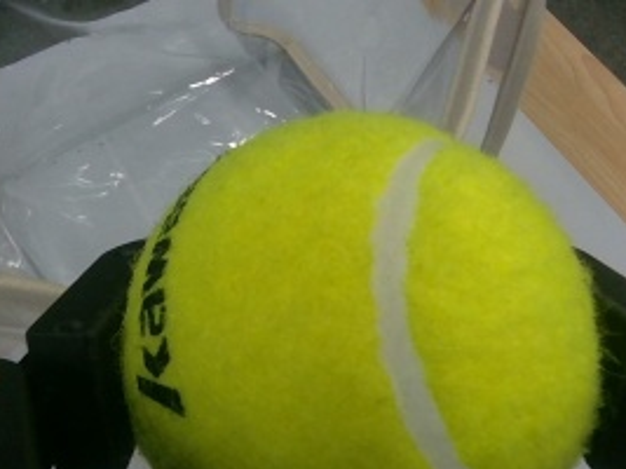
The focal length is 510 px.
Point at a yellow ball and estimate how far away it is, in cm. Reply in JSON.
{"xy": [357, 341], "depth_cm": 5.6}
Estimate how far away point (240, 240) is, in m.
0.063
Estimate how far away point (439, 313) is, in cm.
5.8
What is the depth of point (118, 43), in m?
0.385
